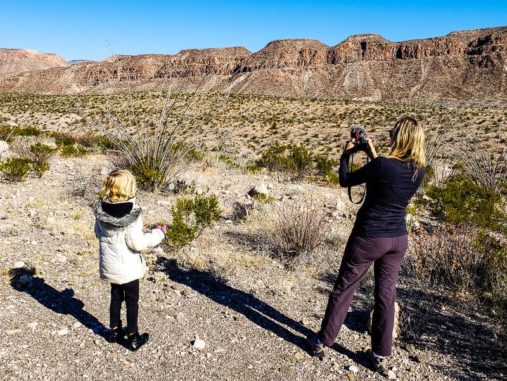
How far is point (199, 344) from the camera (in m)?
2.740
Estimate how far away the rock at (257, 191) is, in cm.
689.5
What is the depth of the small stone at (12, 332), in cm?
276.4
